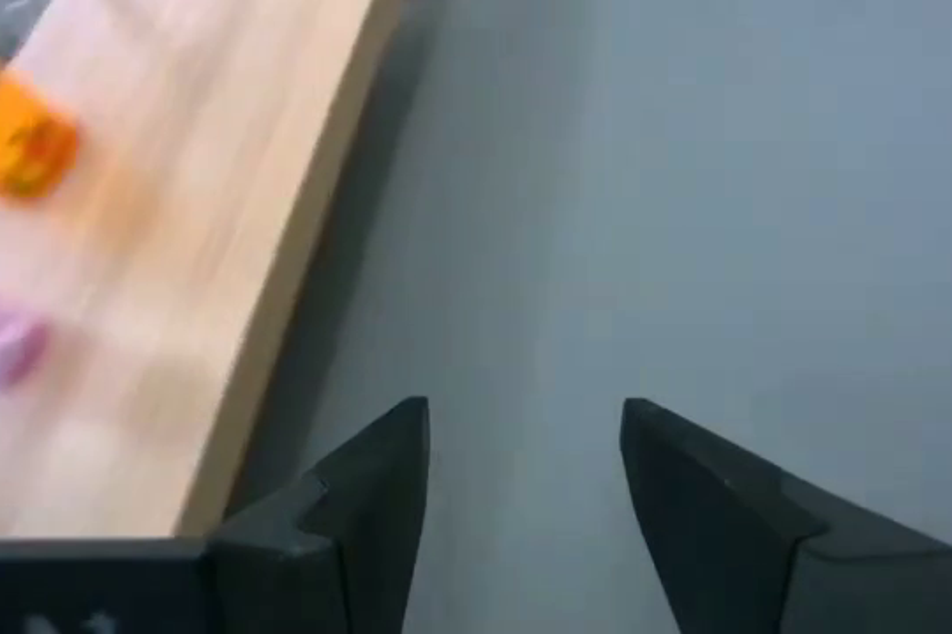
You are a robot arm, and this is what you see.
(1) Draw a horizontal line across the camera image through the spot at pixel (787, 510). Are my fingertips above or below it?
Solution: above
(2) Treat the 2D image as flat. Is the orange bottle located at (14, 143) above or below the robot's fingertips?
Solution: above
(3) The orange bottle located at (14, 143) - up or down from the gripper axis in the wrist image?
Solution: up
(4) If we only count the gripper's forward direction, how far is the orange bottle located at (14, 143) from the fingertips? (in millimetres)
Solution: about 101 mm
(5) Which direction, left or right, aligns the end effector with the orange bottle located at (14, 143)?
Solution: left
